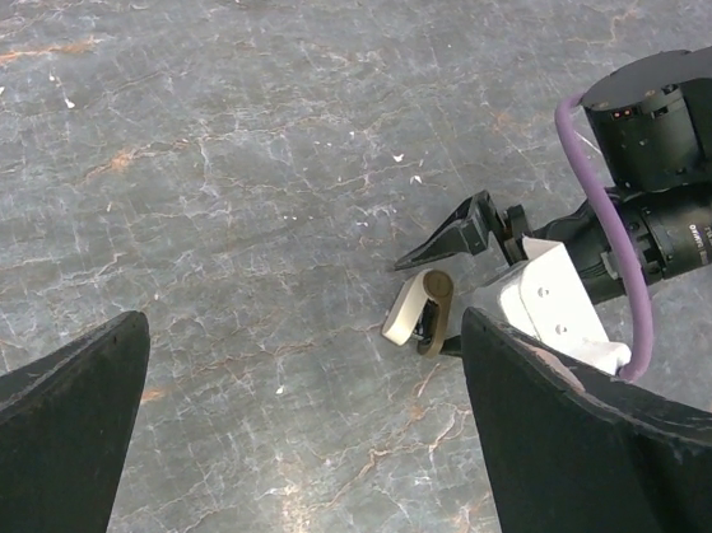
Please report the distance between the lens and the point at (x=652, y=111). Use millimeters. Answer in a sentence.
Along the camera's viewing axis, the point at (x=652, y=111) is 274 mm out.
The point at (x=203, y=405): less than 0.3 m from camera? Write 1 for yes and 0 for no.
0
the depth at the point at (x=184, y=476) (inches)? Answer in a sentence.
The point at (x=184, y=476) lies at roughly 13.4 in from the camera.
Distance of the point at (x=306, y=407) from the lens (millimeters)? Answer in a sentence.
The point at (x=306, y=407) sits 385 mm from the camera.
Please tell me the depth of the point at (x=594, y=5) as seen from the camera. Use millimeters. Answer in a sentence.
Relative to the camera, the point at (x=594, y=5) sits at a depth of 677 mm.
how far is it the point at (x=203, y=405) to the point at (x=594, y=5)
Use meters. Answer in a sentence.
The distance separating the point at (x=203, y=405) and the point at (x=594, y=5) is roughly 0.645 m.
